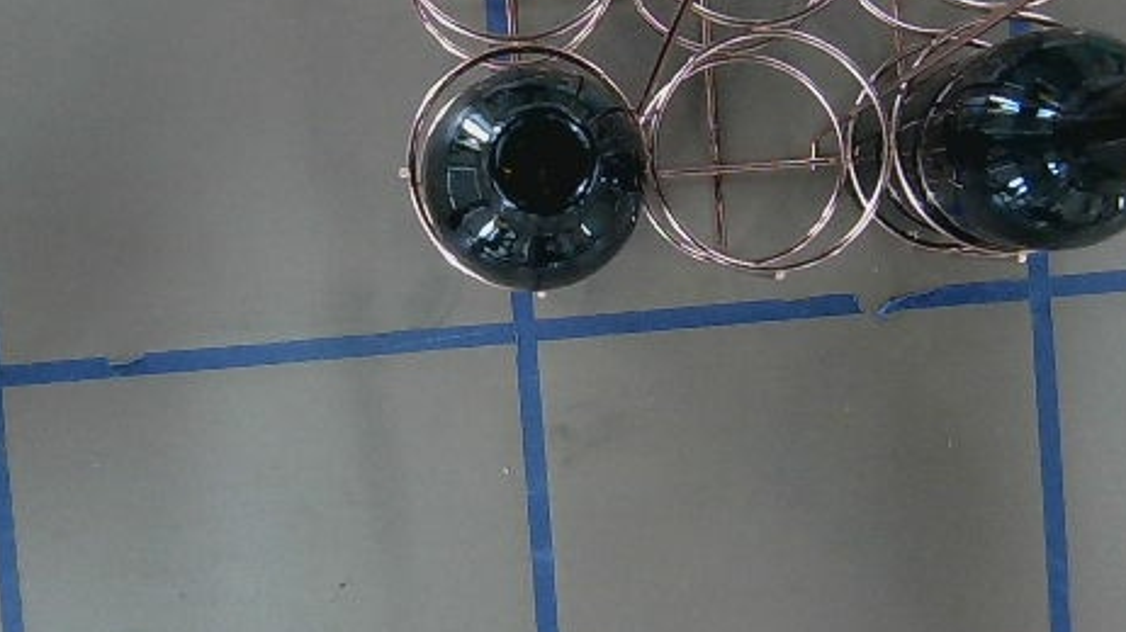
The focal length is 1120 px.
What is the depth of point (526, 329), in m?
0.516
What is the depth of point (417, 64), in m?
0.511
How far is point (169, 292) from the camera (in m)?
0.512
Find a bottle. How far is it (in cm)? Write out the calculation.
Position in the image: (1042, 139)
Edge pixels: (1094, 31), (1108, 235)
Size in pixels = √((1108 − 1094)² + (235 − 31)²) = 204 px
True size ≈ 6.4 cm
Distance from the camera = focal length × true size / size in pixels = 1120 × 6.4 / 204 = 35.1 cm
